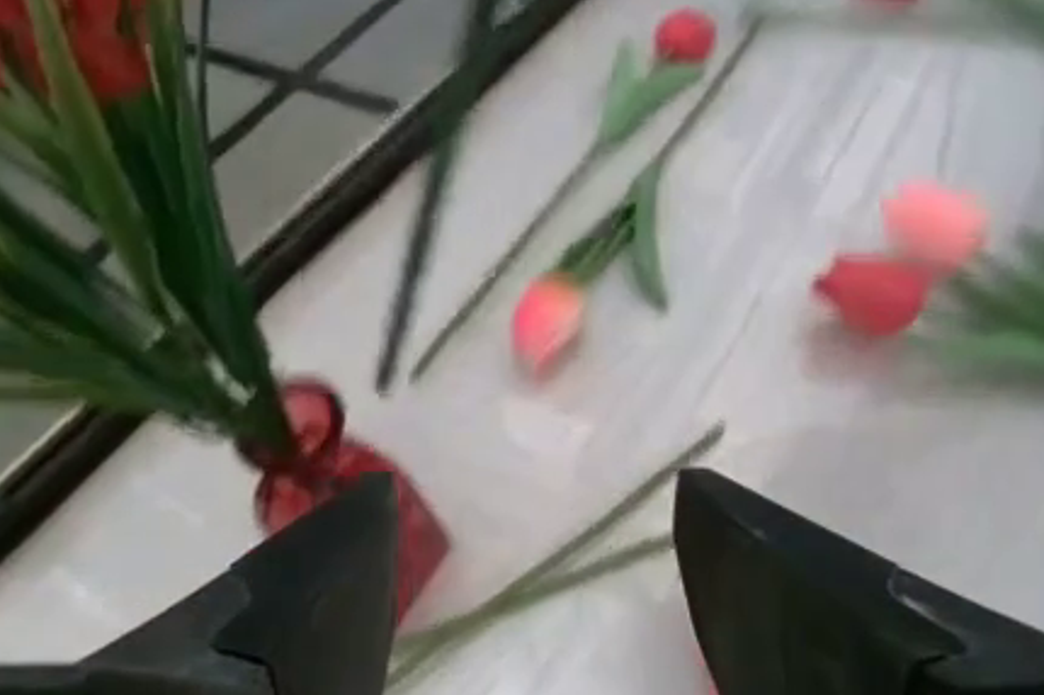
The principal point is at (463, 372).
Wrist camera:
In inches, what is the displacement from the camera's optical center to the pink vase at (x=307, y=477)? Use the axes x right, y down, z forward. -2.0, 1.3, 9.9
Give the leaf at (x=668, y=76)'s coordinates in the camera frame, in inches, with axes x right, y down, z forward. 5.1, -7.4, 19.7
